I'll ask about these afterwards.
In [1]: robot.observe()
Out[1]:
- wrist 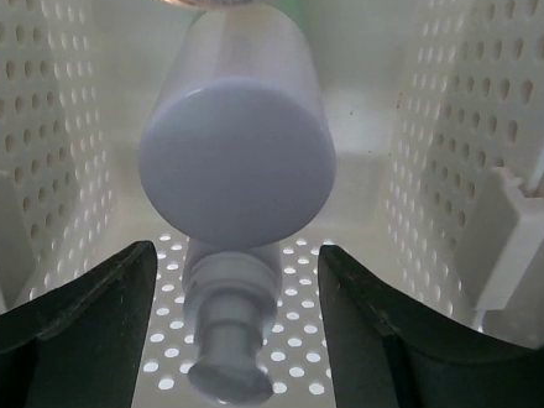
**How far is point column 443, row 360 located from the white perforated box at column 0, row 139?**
4 inches

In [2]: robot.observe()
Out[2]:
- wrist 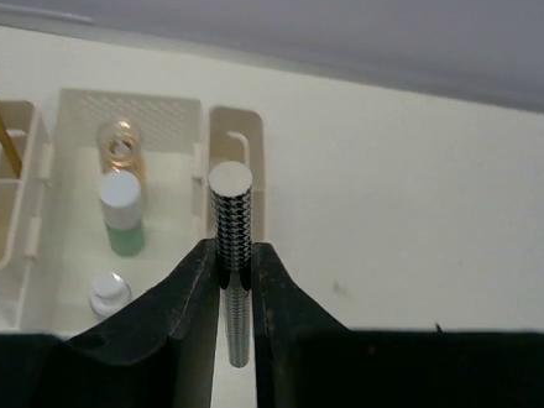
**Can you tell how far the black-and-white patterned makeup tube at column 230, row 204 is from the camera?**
4 inches

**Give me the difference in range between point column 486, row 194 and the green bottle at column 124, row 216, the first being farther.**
8 inches

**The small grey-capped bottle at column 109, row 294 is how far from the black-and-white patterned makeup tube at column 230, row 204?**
10 inches

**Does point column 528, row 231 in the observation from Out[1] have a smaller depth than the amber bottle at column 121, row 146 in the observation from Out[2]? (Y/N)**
Y

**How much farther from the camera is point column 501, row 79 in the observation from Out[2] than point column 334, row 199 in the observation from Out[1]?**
16 inches

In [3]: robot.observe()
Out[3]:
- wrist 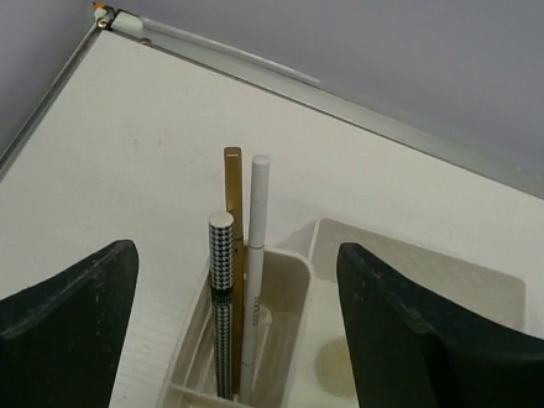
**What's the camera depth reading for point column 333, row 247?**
11 inches

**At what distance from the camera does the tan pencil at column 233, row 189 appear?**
7 inches

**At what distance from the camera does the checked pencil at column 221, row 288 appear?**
8 inches

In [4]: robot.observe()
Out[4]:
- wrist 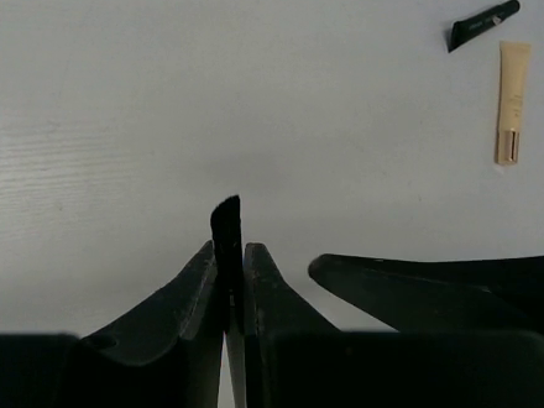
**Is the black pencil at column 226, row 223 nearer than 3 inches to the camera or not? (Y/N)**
N

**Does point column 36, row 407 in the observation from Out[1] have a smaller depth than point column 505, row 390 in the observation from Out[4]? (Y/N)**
N

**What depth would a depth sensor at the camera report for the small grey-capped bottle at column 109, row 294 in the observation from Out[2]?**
13 inches

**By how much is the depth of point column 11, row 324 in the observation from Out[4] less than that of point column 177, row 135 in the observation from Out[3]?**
4 inches

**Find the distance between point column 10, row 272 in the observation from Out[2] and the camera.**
12 inches

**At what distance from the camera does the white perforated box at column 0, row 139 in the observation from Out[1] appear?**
4 inches

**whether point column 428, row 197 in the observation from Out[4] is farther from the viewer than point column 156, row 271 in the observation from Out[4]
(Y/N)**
Y

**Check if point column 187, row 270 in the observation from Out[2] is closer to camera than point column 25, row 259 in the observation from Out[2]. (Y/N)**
Y

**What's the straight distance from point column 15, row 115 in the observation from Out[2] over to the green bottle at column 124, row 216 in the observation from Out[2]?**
4 inches

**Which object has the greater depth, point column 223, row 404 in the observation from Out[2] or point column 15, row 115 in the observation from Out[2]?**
Point column 223, row 404 in the observation from Out[2]

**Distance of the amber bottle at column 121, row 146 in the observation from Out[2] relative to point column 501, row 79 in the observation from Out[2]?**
20 inches

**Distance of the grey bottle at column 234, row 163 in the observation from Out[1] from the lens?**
3 inches

